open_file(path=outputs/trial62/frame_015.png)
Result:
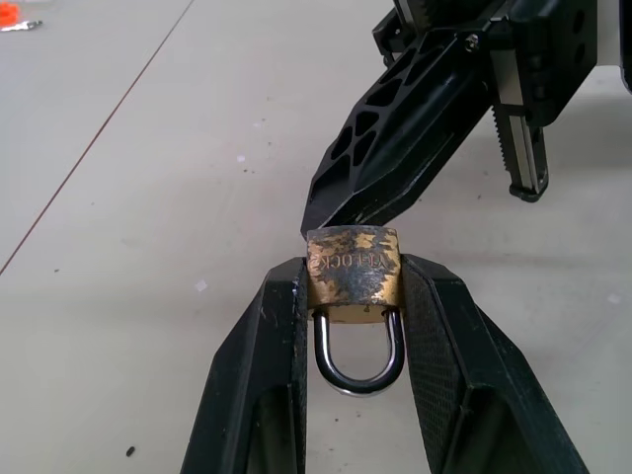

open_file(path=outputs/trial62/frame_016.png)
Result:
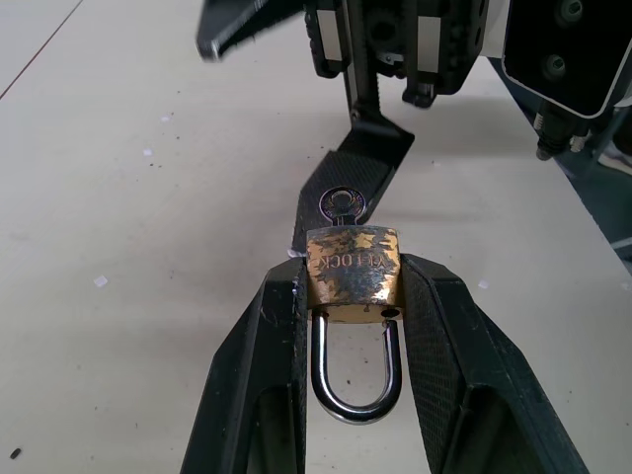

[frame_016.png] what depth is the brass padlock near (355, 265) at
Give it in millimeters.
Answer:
93 millimeters
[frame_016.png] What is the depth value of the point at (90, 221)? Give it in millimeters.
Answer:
193 millimeters
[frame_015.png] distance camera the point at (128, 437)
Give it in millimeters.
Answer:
136 millimeters
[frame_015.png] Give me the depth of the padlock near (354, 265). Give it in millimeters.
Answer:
92 millimeters
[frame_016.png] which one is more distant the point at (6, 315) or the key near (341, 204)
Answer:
The point at (6, 315)
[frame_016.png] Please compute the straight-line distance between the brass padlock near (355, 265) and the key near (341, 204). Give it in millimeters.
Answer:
25 millimeters
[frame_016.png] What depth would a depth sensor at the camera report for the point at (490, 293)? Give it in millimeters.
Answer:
193 millimeters
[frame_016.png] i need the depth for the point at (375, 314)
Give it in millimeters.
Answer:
96 millimeters
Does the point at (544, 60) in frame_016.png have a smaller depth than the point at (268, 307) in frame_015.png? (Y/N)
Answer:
N
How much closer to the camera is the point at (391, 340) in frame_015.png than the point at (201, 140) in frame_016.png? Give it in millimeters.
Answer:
150 millimeters
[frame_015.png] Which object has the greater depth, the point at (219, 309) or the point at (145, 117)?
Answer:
The point at (145, 117)
